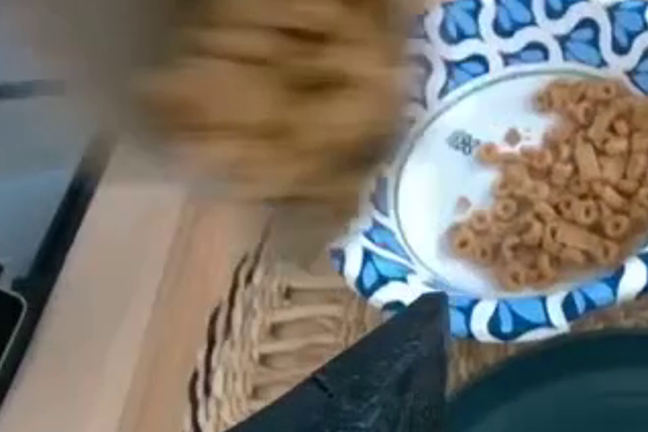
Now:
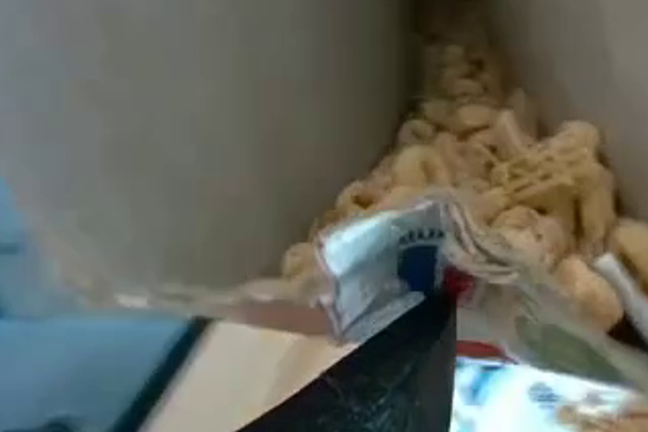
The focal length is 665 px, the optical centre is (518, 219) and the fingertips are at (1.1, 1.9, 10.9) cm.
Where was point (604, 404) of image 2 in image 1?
[525, 139]
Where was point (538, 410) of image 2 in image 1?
[459, 157]
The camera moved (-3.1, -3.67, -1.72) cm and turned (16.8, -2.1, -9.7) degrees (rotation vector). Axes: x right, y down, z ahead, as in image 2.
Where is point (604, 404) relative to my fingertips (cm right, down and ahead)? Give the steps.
Same point in image 1: (525, 139)
Lens distortion: small
With the camera's turn undone = (525, 139) rotated by (-16.8, 2.1, 9.7) degrees = (546, 339)
Parallax in y = 339 − 404 = -65 px
Pixels from centre = 339 − 219 = 120 px
Depth = (focal length × move down − pixels from centre × move ahead) ÷ parallax = (665 × (-3.67) − 120 × (-1.72)) ÷ (-65) = (-2440.55 − (-206.4)) ÷ (-65) = -2234.15 ÷ (-65) = 34.4 cm
Right of the camera = (x − centre x) × depth ÷ focal length = (604 − 518) × 34.4 ÷ 665 = 4.4 cm
Down from the camera = (y − centre y) × depth ÷ focal length = (404 − 219) × 34.4 ÷ 665 = 9.6 cm
From the fingertips = (right, down, depth) − fingertips = (4.4, 9.6, 34.4) − (1.1, 1.9, 10.9) = (3.3, 7.7, 23.5) cm
Between the fingers? no
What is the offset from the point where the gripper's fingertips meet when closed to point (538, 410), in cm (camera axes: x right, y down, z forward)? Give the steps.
Same point in image 1: (459, 157)
Lens distortion: small
With the camera's turn undone = (459, 157) rotated by (-16.8, 2.1, 9.7) degrees = (478, 346)
Parallax in y = 346 − 410 = -64 px
Pixels from centre = 346 − 219 = 127 px
Depth = (focal length × move down − pixels from centre × move ahead) ÷ parallax = (665 × (-3.67) − 127 × (-1.72)) ÷ (-64) = (-2440.55 − (-218.44)) ÷ (-64) = -2222.11 ÷ (-64) = 34.7 cm
Right of the camera = (x − centre x) × depth ÷ focal length = (538 − 518) × 34.7 ÷ 665 = 1.0 cm
Down from the camera = (y − centre y) × depth ÷ focal length = (410 − 219) × 34.7 ÷ 665 = 10.0 cm
From the fingertips = (right, down, depth) − fingertips = (1.0, 10.0, 34.7) − (1.1, 1.9, 10.9) = (-0.1, 8.1, 23.8) cm
Between the fingers? no
